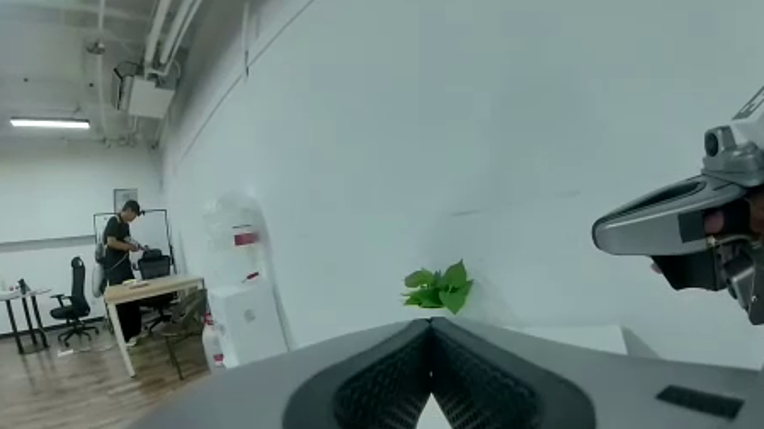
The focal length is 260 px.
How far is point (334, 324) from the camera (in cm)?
97.0
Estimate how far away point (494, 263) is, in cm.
63.3
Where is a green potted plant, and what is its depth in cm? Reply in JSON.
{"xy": [455, 286], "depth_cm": 60.2}
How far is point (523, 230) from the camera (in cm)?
59.4
